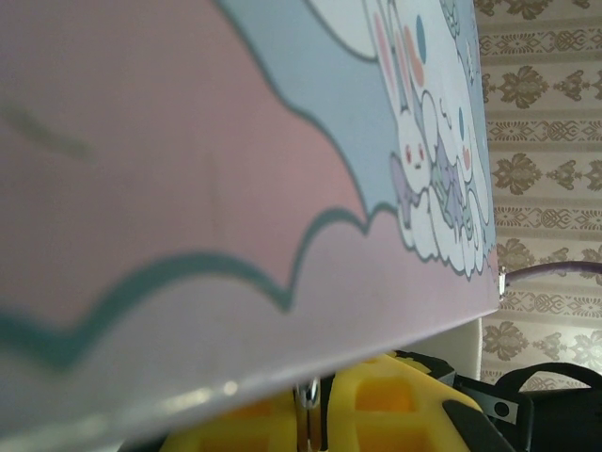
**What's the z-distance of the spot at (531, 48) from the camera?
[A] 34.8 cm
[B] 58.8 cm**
[B] 58.8 cm

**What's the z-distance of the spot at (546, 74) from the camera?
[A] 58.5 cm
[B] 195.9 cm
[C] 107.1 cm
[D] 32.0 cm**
[A] 58.5 cm

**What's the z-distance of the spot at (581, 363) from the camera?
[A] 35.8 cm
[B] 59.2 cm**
[B] 59.2 cm

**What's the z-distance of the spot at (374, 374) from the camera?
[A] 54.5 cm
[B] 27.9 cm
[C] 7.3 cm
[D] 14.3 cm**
[C] 7.3 cm

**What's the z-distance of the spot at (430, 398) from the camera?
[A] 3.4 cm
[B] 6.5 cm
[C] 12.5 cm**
[B] 6.5 cm

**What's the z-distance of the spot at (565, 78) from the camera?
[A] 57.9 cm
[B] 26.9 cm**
[A] 57.9 cm

